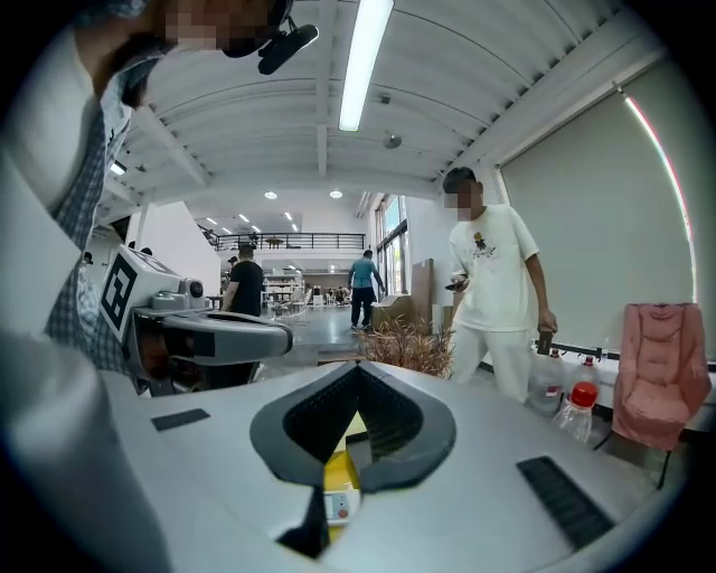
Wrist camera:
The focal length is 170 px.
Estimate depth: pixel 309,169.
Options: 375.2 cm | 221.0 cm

221.0 cm

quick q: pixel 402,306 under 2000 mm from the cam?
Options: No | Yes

No

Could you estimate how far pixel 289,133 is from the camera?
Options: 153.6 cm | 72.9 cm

153.6 cm

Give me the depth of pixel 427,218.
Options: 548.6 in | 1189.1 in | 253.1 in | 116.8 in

116.8 in

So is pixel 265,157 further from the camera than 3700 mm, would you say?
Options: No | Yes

No

